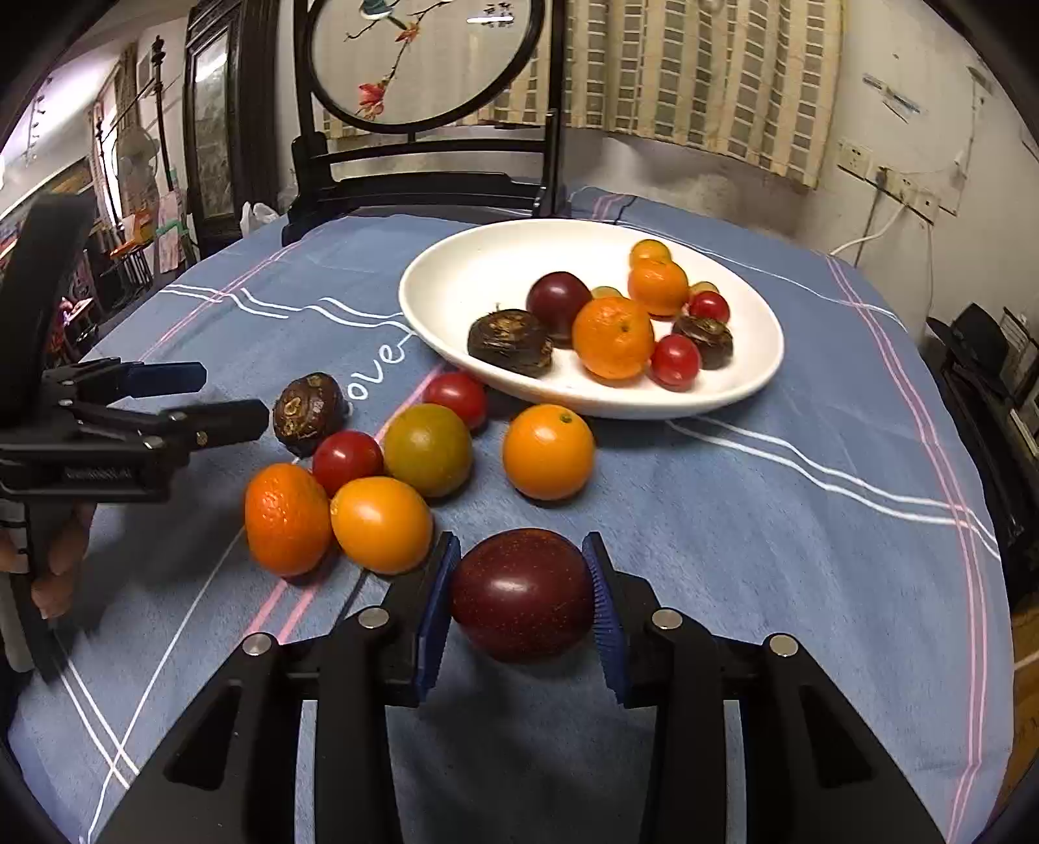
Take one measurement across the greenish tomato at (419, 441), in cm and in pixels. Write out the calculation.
True size ≈ 3.9 cm
Endpoints: (390, 423), (470, 474)
Size in pixels = √((470 - 390)² + (474 - 423)²) = 95 px
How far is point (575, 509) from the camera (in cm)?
16.3
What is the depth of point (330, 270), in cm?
32.5
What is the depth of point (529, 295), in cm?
21.7
